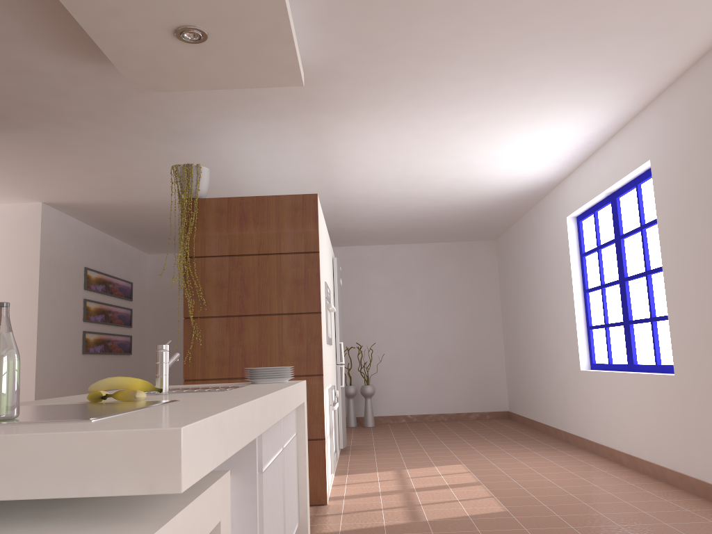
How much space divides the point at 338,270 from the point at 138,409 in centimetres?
483

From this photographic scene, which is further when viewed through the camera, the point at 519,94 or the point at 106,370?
the point at 106,370

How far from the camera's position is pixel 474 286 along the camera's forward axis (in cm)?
877

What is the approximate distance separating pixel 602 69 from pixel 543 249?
323 cm

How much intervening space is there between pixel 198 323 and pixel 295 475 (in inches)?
60.2

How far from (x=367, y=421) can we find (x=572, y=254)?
3.67m

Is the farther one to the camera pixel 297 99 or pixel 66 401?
pixel 297 99

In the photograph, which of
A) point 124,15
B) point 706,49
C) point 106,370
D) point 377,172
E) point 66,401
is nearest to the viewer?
point 66,401

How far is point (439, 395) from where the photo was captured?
28.1 feet

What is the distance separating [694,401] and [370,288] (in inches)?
213

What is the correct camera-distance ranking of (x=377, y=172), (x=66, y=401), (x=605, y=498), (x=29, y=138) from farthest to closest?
1. (x=377, y=172)
2. (x=29, y=138)
3. (x=605, y=498)
4. (x=66, y=401)

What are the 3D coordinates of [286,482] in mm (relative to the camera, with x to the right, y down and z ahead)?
(-279, 863, 2465)

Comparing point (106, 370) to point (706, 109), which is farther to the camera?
point (106, 370)

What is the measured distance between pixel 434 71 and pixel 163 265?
20.7ft

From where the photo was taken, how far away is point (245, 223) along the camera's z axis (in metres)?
4.10

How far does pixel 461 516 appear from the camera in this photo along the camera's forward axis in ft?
11.3

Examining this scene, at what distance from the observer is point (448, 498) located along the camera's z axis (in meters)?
3.88

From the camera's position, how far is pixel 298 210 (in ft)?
13.5

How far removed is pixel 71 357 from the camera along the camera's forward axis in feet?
21.0

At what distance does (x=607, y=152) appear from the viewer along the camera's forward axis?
4842 mm

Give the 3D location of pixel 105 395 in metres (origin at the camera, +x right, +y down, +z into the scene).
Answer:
(-0.76, 0.39, 1.87)

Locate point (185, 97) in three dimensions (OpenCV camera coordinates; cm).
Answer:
(-103, -102, 373)

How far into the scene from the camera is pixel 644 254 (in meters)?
4.50
